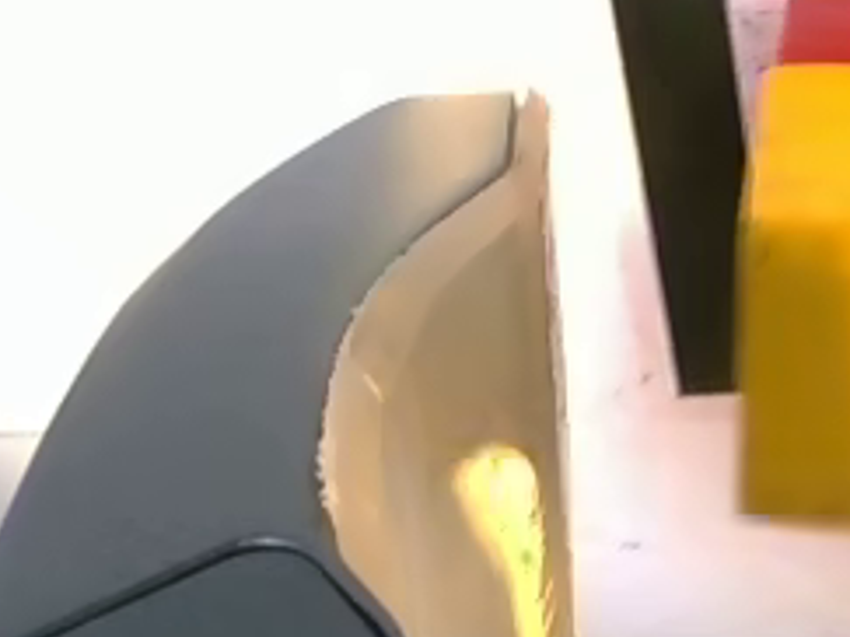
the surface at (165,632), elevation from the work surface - 15.4 centimetres
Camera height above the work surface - 20.0 centimetres
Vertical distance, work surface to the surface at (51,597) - 15.2 centimetres
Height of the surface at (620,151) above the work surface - 0.0 centimetres
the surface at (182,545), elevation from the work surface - 14.8 centimetres
